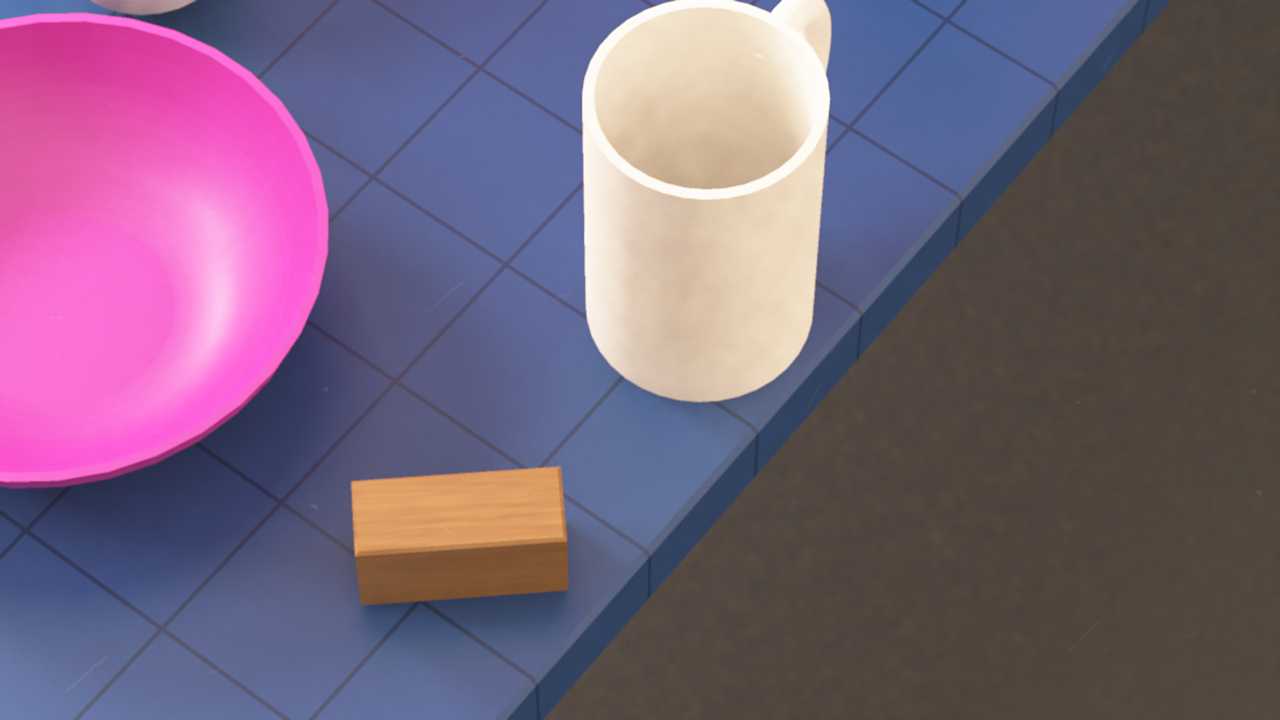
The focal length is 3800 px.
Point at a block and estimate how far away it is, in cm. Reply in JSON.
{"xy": [460, 535], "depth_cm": 108.7}
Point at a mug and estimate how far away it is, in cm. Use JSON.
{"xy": [695, 253], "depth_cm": 107.9}
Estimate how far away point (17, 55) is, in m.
1.173
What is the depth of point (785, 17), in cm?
110.6
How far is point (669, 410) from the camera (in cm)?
114.6
